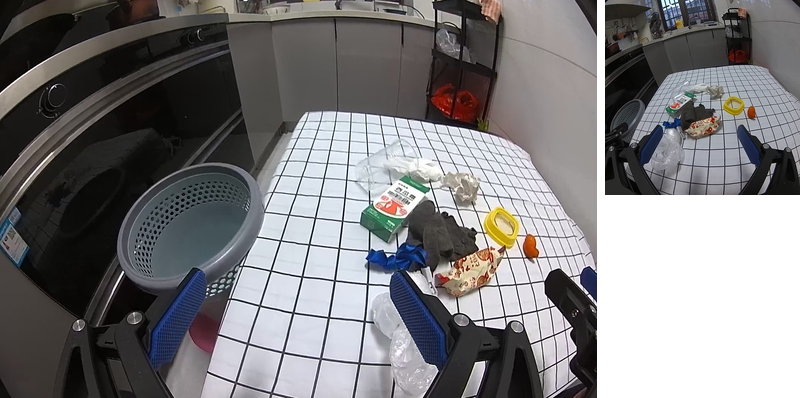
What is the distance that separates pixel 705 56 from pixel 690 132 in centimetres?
121.3

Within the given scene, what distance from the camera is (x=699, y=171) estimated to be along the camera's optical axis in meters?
0.17

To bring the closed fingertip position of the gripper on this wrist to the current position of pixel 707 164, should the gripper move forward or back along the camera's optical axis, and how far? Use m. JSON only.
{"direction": "forward", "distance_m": 0.054}

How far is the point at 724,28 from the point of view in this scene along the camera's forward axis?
3.084 feet

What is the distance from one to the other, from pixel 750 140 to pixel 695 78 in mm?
500

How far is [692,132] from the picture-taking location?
234 millimetres

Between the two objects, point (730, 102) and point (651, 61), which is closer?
point (730, 102)

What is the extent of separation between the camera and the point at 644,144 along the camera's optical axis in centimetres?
6.5

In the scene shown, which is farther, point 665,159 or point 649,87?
point 649,87

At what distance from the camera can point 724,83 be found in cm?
44.6

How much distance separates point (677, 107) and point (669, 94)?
168 millimetres

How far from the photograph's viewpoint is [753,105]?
30.5cm

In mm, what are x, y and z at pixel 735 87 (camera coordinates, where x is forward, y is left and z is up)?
(406, -155, 48)

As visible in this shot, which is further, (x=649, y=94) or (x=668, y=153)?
(x=649, y=94)

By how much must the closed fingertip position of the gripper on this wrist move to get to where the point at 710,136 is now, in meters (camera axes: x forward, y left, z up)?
(0.117, -0.025, -0.068)

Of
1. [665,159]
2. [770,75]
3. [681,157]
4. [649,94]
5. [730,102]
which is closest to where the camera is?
[665,159]

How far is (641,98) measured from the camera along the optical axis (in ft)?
2.35

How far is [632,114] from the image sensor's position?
0.48 metres

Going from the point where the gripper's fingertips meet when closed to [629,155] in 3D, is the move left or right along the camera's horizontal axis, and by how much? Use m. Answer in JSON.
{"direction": "left", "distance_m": 0.057}

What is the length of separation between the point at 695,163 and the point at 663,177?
0.328ft

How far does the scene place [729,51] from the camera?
1.10 m

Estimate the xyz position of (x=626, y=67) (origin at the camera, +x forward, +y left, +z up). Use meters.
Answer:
(0.530, 0.614, 0.261)

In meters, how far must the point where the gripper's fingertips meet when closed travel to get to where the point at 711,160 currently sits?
0.13

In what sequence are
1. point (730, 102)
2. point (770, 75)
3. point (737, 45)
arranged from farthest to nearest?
1. point (737, 45)
2. point (770, 75)
3. point (730, 102)

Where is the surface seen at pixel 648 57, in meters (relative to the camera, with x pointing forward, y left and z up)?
(0.813, 0.586, 0.443)

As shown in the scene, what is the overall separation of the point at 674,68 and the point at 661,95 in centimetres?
104.4

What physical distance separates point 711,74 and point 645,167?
21.82 inches
